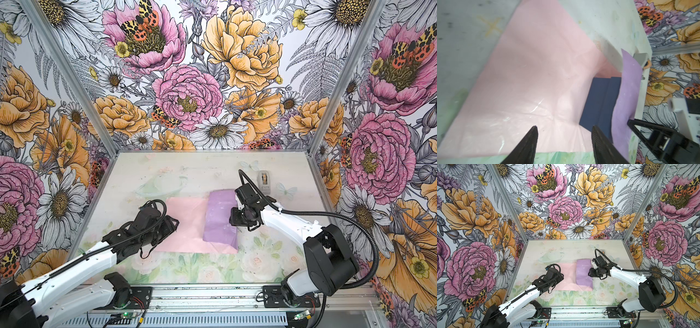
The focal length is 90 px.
Tell me how far it is between pixel <620, 83> and the gift box at <597, 102>.
Answer:
62 millimeters
How far away from the viewer does pixel <624, 37> sit?
Answer:
380 millimeters
By what amount is the gift box at <597, 102> deeper than pixel <514, 91>?
Answer:
66 millimeters
how far away is pixel <503, 108> from the camera in this shot
Answer:
139 millimeters
How far off is pixel <504, 21> from whoever took this picture?
Answer:
136 millimeters
How far away from the viewer does pixel <457, 126> sit?
Answer:
112 millimeters
I'm trying to tell which is farther from the camera, pixel <459, 116> or pixel <620, 83>.
Answer:
pixel <620, 83>
